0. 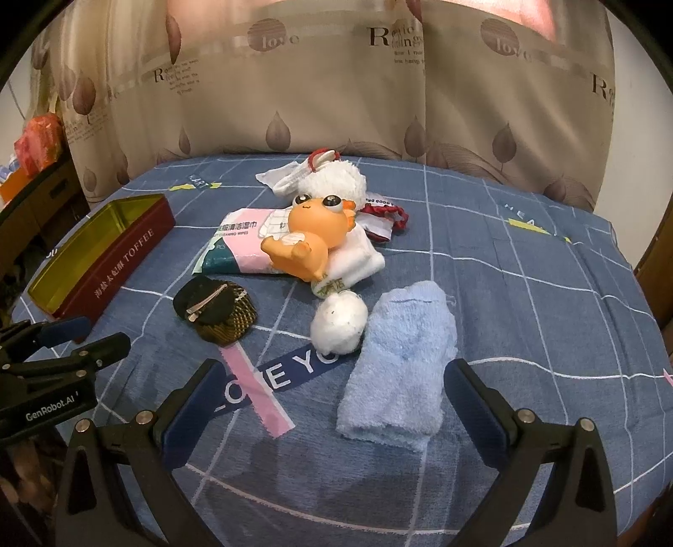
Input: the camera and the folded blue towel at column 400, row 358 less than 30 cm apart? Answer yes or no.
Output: Yes.
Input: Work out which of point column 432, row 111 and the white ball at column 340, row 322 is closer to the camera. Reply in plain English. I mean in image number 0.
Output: The white ball at column 340, row 322 sits closer.
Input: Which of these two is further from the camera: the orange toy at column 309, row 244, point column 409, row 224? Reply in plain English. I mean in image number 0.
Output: Looks like point column 409, row 224.
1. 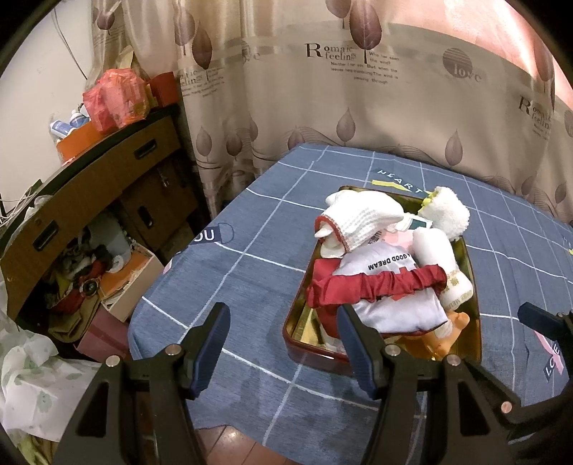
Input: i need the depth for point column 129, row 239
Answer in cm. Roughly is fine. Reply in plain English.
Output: 76 cm.
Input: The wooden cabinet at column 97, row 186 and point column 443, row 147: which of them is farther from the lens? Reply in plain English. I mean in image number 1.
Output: The wooden cabinet at column 97, row 186 is the farther one.
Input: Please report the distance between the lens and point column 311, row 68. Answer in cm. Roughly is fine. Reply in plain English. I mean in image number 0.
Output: Roughly 35 cm from the viewpoint.
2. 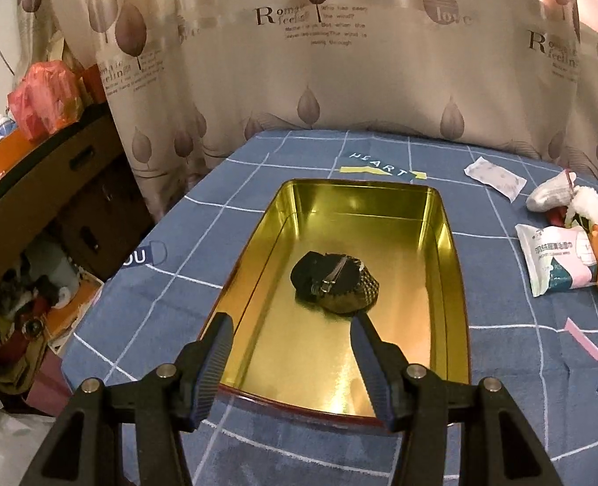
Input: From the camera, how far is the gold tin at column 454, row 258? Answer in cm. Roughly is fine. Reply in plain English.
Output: I'd estimate 19 cm.
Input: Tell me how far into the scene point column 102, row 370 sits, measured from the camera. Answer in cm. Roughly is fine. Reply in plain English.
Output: It's roughly 19 cm from the lens.
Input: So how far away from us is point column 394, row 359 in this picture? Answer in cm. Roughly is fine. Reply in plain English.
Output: Looks like 8 cm.
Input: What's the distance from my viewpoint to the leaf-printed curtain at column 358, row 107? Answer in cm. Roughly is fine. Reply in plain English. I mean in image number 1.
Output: Roughly 42 cm.
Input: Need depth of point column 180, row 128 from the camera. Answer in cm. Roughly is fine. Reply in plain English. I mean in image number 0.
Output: Approximately 47 cm.
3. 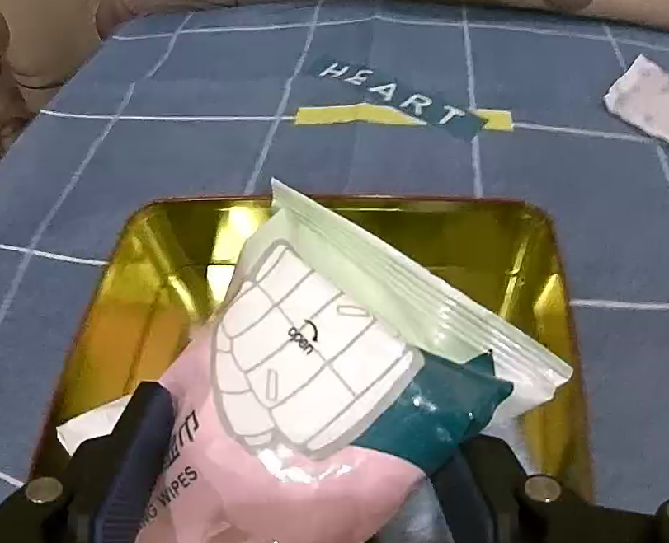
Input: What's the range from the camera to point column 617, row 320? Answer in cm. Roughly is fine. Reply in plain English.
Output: Looks like 20 cm.
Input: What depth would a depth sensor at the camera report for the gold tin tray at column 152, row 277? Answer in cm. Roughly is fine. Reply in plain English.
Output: Estimated at 21 cm.
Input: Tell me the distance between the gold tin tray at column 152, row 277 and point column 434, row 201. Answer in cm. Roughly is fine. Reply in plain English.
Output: Roughly 12 cm.
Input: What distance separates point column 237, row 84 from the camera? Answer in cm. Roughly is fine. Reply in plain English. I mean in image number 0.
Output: That's 37 cm.
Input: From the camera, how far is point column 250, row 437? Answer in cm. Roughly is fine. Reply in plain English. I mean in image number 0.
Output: Close to 14 cm.
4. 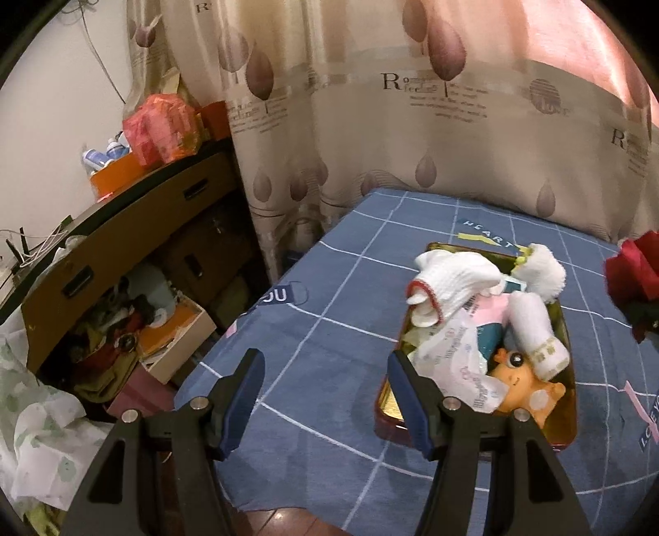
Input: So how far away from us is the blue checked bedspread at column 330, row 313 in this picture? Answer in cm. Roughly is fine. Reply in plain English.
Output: Close to 30 cm.
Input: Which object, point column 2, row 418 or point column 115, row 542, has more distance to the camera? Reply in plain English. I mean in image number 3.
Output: The farther one is point column 2, row 418.
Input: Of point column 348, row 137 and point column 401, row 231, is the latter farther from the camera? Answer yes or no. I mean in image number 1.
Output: No.
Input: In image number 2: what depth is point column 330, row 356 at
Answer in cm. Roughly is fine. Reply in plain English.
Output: About 19 cm.
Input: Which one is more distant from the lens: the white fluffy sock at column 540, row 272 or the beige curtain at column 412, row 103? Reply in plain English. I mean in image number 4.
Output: The beige curtain, I'd say.
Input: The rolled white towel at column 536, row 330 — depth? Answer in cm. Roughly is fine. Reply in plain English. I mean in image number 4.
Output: 15 cm from the camera.
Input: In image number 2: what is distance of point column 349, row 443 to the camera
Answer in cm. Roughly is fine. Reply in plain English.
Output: The depth is 14 cm.
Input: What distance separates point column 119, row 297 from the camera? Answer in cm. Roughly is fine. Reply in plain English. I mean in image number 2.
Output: It's about 25 cm away.
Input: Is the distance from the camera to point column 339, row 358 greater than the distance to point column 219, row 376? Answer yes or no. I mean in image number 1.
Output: No.
